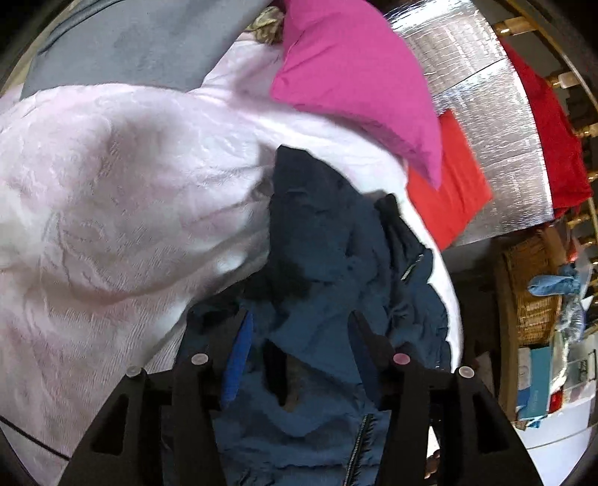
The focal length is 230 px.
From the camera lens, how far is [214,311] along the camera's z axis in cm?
14.0

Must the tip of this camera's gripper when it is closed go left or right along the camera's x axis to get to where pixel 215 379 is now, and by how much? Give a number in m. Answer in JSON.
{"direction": "left", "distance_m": 0.026}

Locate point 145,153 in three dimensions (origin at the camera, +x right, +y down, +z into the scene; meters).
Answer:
(-0.131, -0.089, 0.152)

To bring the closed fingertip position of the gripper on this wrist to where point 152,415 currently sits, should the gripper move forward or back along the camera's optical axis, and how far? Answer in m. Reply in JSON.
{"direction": "back", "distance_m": 0.082}

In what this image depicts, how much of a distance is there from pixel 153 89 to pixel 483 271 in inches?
56.93

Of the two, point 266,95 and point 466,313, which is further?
point 466,313

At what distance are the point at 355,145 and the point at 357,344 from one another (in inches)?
12.95

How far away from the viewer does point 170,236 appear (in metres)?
0.152

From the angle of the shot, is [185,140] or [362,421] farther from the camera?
[362,421]

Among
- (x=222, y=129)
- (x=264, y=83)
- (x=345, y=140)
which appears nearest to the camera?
(x=222, y=129)

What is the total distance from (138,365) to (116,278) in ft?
0.192

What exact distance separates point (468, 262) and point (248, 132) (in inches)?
48.54

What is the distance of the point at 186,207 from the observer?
16.7 cm

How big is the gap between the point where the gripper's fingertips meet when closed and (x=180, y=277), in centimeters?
8.3

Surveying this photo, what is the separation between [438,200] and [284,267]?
68.4 centimetres

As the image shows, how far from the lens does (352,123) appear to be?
0.314 meters

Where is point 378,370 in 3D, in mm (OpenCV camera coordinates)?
(28, 39, 69)

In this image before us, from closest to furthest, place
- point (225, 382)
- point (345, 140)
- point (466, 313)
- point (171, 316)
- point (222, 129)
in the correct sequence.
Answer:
1. point (225, 382)
2. point (171, 316)
3. point (222, 129)
4. point (345, 140)
5. point (466, 313)

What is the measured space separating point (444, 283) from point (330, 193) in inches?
25.76

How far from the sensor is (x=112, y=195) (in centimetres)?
12.8

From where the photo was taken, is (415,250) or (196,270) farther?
(415,250)

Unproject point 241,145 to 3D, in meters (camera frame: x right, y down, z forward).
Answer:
(-0.062, -0.123, 0.230)

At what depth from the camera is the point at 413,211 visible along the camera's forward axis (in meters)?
0.553

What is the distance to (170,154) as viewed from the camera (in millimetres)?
169

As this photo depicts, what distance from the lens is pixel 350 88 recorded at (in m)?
0.184

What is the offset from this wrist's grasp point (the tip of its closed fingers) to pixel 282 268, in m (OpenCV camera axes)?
(-0.010, -0.026, 0.029)

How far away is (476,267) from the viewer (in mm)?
976
